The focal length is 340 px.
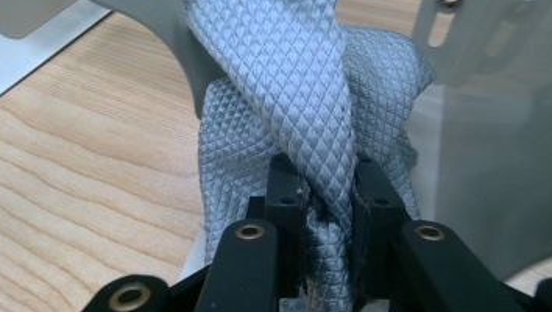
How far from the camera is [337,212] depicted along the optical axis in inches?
3.41

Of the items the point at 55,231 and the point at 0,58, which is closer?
the point at 55,231

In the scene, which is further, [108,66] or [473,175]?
[108,66]

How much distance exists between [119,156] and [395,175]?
119 mm

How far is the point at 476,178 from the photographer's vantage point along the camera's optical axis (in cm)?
13.6

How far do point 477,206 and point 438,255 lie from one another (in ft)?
0.278

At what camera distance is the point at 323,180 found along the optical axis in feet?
0.281

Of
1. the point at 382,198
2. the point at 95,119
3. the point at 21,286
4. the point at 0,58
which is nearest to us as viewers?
the point at 382,198

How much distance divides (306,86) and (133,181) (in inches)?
3.79

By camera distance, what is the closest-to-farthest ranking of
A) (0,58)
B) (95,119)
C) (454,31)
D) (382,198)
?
(382,198)
(454,31)
(95,119)
(0,58)

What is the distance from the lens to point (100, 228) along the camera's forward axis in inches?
5.37

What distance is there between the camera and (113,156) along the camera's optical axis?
0.509 ft

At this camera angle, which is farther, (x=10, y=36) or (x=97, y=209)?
(x=10, y=36)

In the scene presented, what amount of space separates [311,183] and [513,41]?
0.382 feet

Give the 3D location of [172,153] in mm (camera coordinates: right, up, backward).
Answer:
(-46, 1, -154)

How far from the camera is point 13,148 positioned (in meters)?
0.162

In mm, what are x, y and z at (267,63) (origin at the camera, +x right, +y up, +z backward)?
(-2, 24, -87)

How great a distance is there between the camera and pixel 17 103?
177mm

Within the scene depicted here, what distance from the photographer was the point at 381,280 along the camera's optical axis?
76mm

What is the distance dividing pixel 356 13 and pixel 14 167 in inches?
7.61

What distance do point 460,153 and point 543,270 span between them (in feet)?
0.174

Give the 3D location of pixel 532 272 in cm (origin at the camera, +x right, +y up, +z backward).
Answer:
(8.9, -4.0, -11.1)

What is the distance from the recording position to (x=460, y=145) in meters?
0.144
